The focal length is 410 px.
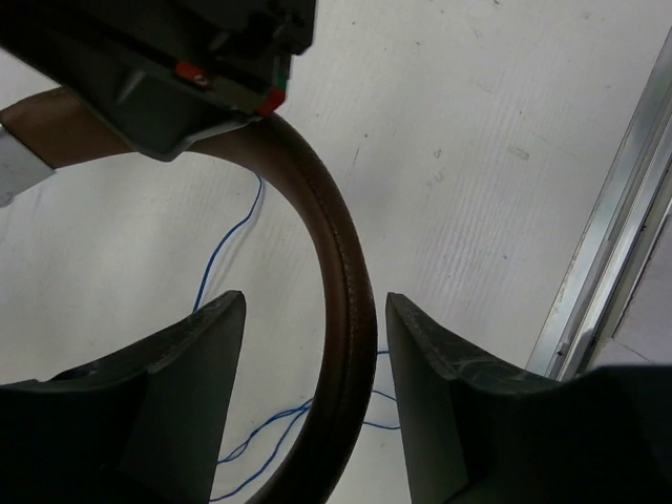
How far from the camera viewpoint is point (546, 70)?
0.260 m

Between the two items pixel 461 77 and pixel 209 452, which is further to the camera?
pixel 461 77

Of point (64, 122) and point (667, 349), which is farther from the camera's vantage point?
point (667, 349)

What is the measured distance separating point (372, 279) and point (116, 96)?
198mm

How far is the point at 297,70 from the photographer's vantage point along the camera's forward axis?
273 millimetres

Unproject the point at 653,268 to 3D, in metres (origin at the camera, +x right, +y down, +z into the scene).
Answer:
(0.211, 0.008, 0.264)

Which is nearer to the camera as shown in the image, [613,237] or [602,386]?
[602,386]

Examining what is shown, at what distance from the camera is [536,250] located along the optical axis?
269 mm

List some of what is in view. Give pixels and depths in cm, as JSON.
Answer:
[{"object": "brown stitched headband", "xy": [345, 264], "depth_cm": 11.4}]

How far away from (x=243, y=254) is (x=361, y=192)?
0.092 m

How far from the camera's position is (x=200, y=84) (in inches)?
2.94

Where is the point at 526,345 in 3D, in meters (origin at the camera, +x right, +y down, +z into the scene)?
(0.133, 0.060, 0.275)

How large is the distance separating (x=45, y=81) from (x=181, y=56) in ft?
0.959

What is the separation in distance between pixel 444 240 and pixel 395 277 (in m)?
0.041

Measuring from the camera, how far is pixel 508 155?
0.266 m

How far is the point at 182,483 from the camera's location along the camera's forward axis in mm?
92

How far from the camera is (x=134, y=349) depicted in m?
0.093

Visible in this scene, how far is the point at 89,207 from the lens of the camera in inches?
11.49
